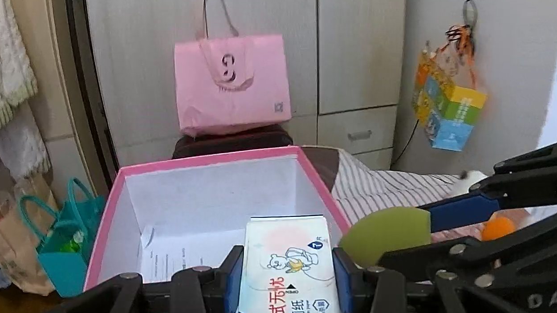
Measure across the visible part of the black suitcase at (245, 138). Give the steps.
True size ≈ 33.8 cm
Opposite edges: (175, 147), (288, 134)
Apparent size = sqrt((288 - 175)^2 + (147 - 134)^2) = 114 px
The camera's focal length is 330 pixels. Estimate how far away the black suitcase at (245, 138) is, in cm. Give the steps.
Depth = focal length * true size / apparent size = 330 * 33.8 / 114 = 97.8 cm
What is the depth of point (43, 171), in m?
0.988
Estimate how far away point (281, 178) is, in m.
0.388
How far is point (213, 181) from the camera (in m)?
0.369
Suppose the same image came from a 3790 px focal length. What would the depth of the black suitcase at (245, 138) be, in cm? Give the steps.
Depth = focal length * true size / apparent size = 3790 * 33.8 / 114 = 1123.7 cm
